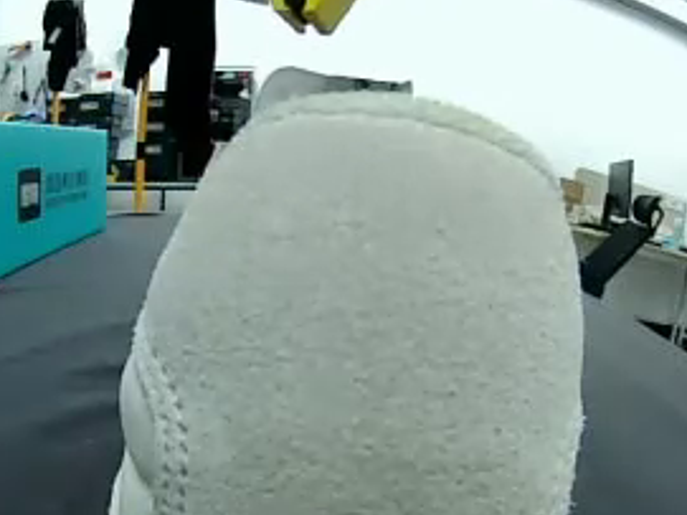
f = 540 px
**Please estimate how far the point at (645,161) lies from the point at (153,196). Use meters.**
3.36 metres

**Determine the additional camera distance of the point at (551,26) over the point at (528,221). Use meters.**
3.18 metres

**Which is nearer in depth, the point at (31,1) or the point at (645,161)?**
The point at (31,1)

